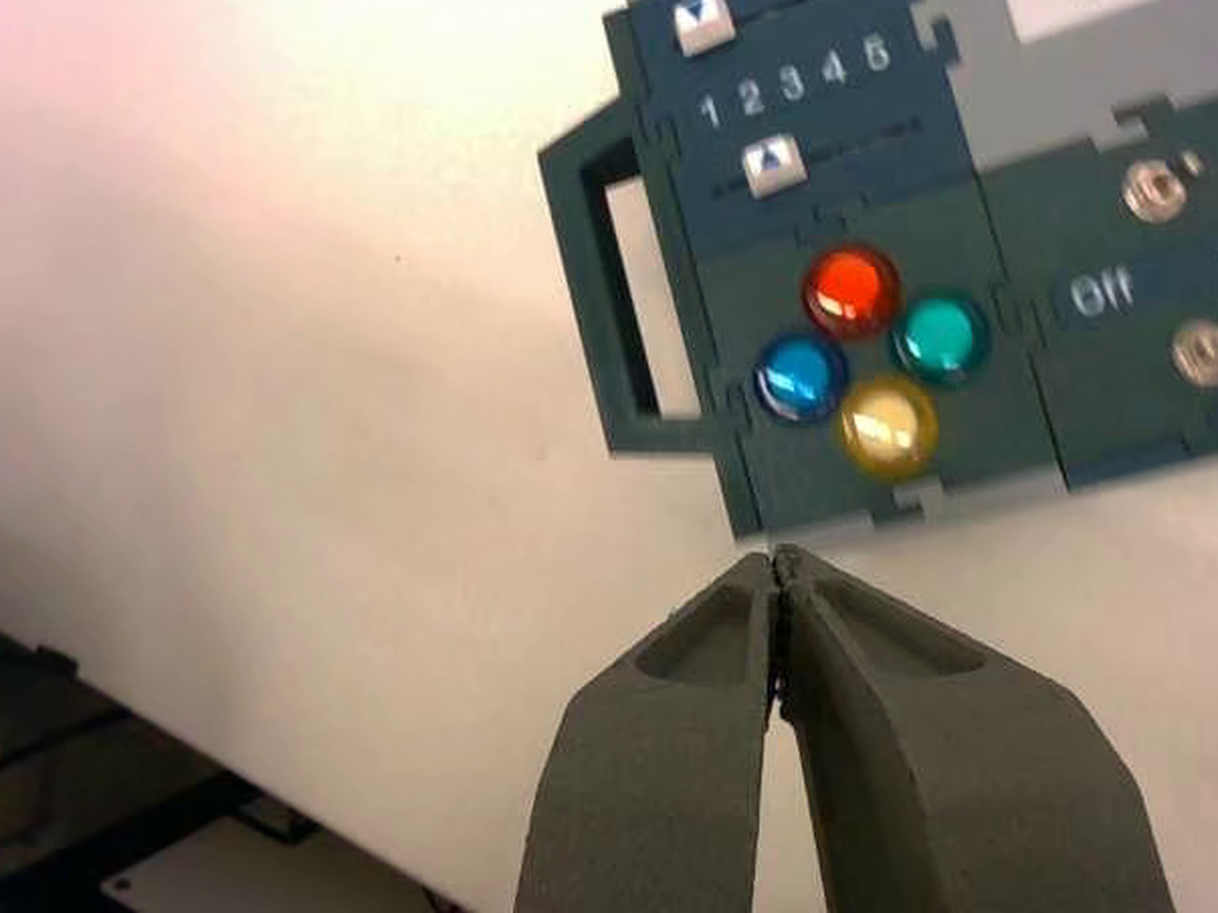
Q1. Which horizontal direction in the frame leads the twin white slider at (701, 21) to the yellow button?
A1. Right

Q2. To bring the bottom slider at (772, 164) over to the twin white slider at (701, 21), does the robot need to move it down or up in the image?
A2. Up

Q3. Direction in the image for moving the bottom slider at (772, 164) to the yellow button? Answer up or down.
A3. Down

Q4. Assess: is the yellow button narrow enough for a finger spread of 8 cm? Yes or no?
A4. Yes

